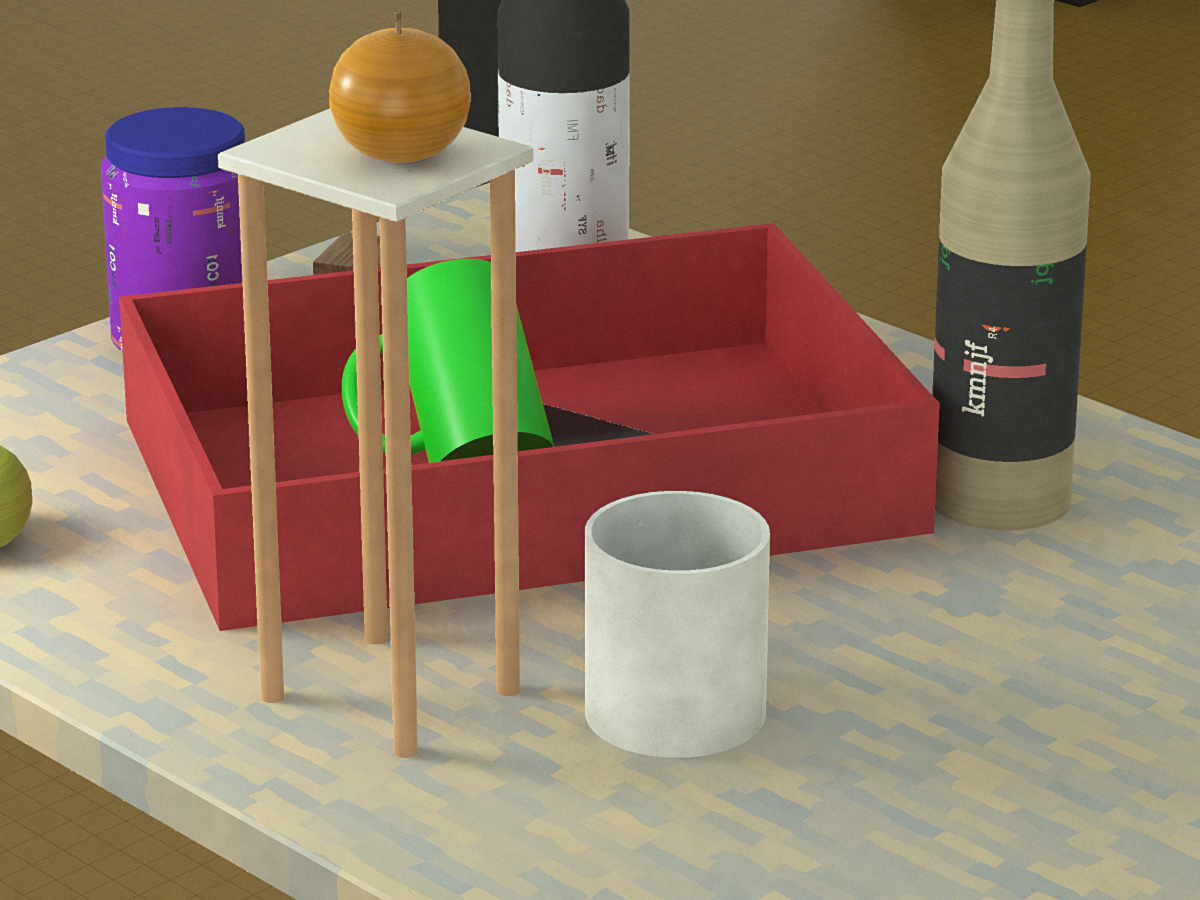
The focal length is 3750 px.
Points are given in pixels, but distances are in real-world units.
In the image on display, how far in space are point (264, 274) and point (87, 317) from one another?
2396 millimetres

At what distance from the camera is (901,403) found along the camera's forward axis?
6.328 ft

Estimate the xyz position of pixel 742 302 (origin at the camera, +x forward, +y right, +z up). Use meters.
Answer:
(2.163, 0.082, 0.085)

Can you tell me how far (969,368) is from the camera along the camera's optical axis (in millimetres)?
1932

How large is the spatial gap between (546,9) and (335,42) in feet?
9.191

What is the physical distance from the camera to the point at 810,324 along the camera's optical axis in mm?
2096

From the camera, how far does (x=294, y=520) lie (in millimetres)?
1849

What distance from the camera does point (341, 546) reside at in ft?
6.111

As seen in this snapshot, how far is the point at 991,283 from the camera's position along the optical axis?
190.7cm

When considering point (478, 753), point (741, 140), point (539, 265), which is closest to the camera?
point (478, 753)

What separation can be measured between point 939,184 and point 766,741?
107.10 inches

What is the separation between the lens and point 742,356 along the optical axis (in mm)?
2161

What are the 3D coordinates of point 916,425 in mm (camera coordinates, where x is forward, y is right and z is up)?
(1931, 163, 13)

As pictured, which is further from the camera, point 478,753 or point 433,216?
point 433,216

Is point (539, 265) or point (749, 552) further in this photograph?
point (539, 265)

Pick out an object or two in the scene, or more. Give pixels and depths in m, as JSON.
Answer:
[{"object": "mug", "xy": [676, 626], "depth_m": 1.720}]

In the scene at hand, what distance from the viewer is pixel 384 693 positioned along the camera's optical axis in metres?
1.805

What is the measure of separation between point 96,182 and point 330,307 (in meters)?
2.396
